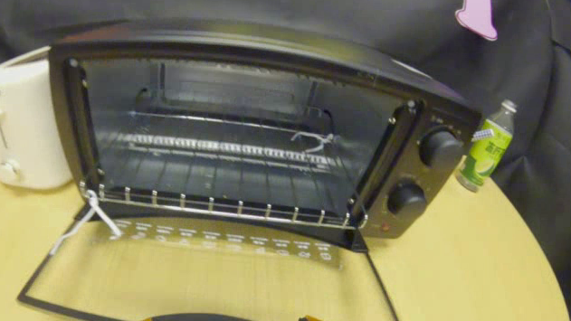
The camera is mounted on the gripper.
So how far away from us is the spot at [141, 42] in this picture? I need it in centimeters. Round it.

15

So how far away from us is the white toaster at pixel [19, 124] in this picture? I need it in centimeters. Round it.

19

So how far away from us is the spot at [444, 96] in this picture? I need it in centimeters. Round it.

20

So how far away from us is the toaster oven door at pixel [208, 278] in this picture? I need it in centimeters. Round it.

22

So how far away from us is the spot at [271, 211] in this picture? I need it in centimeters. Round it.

24

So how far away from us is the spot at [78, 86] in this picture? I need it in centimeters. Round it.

16

